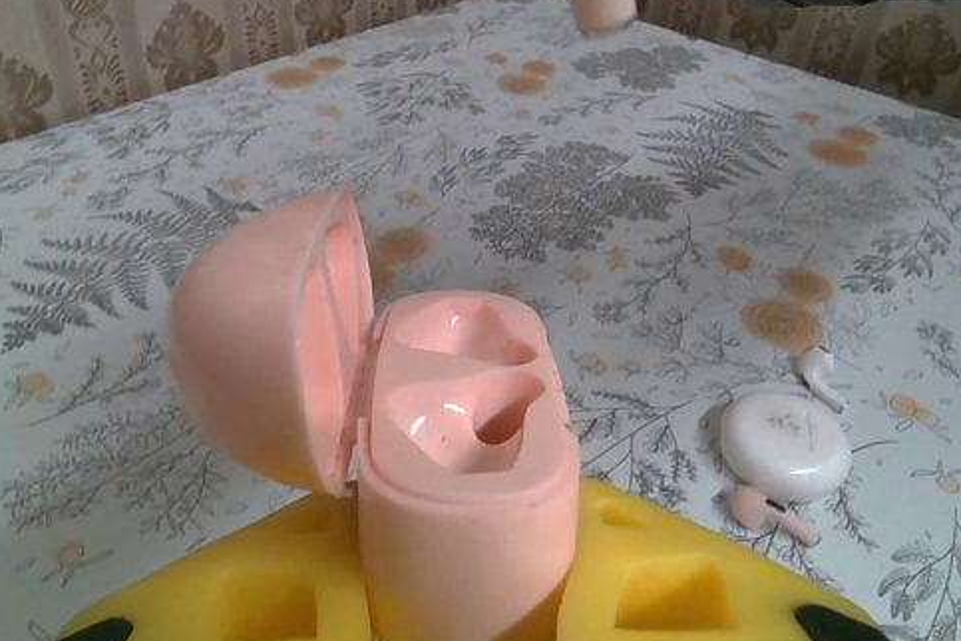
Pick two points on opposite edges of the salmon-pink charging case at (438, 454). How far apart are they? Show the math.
True span ~ 4.4 cm
Edges: (245, 223), (558, 597)
Span in the image = sqrt((558 - 245)**2 + (597 - 223)**2) = 488 px
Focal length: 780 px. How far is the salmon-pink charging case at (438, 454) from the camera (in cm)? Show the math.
Depth = focal length * true span / span in the image = 780 * 4.4 / 488 = 7.0 cm
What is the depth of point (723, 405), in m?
0.342
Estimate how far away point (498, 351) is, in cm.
8.9
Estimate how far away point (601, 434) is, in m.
0.325
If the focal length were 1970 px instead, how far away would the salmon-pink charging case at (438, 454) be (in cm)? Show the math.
Depth = focal length * true span / span in the image = 1970 * 4.4 / 488 = 17.8 cm
